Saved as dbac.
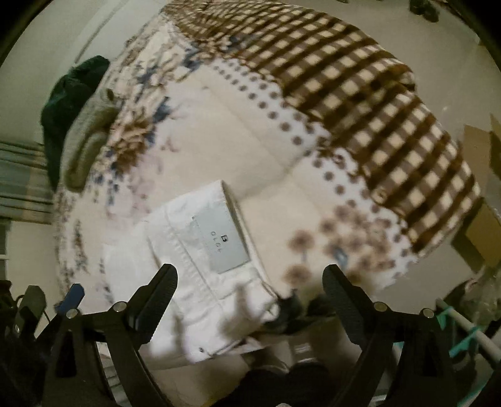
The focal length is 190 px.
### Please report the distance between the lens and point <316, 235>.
0.196 metres

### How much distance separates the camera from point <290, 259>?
0.206 metres

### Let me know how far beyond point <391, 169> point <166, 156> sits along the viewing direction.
0.105 metres

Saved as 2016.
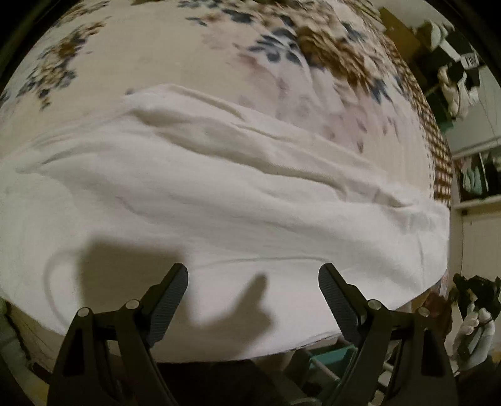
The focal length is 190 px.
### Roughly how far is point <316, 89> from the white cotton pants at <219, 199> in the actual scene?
0.169 metres

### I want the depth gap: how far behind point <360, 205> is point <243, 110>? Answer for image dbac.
0.039 metres

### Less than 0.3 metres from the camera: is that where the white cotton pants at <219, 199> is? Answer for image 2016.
yes

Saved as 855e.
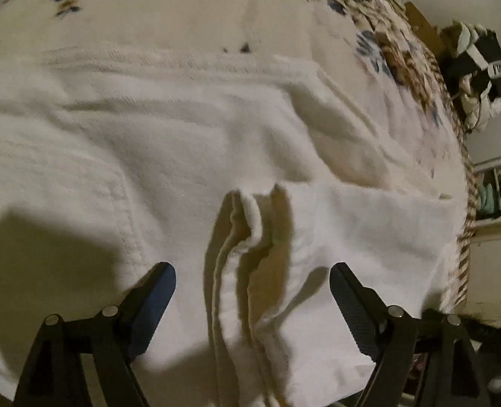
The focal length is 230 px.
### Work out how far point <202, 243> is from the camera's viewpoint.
0.127 metres

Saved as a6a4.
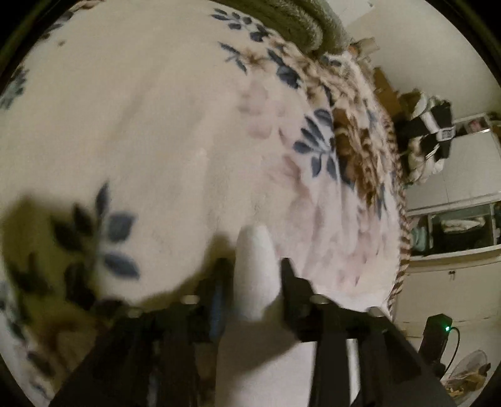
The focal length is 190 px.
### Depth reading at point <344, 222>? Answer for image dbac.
0.184 metres

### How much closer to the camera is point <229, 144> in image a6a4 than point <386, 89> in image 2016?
0.092 metres

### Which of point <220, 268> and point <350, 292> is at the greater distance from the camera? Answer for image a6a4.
point <350, 292>

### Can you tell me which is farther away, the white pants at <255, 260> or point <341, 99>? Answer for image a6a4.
point <341, 99>

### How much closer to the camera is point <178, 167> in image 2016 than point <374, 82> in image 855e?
0.031 metres

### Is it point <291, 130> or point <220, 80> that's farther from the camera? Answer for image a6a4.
point <291, 130>

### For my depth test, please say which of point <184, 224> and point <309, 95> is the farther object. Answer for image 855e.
point <309, 95>

